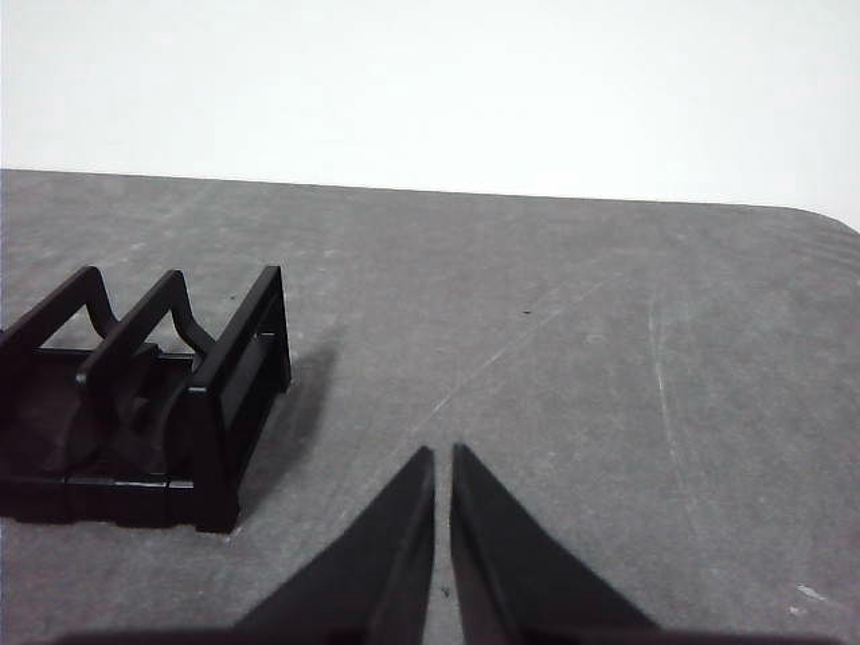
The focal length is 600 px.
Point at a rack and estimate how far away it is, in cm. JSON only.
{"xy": [203, 405], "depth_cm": 23.3}
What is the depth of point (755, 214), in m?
0.678
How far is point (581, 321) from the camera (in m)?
0.447
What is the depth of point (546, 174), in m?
0.686
